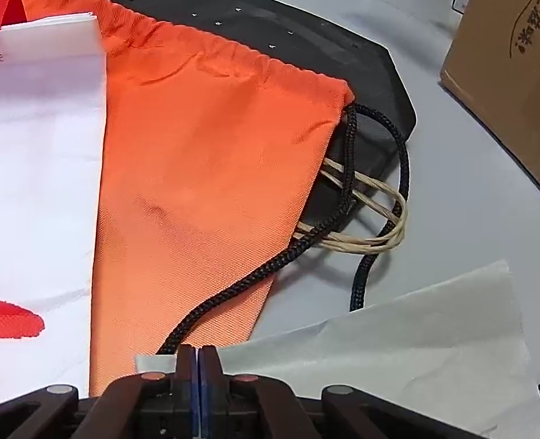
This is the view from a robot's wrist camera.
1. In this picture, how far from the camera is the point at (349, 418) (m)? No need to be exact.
0.08
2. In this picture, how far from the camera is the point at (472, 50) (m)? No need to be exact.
0.33
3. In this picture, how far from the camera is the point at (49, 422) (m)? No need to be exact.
0.07
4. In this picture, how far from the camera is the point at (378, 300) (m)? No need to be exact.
0.21
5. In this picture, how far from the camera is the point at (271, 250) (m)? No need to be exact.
0.18
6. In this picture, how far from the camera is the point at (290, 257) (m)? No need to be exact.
0.18
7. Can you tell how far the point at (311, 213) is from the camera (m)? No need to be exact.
0.21
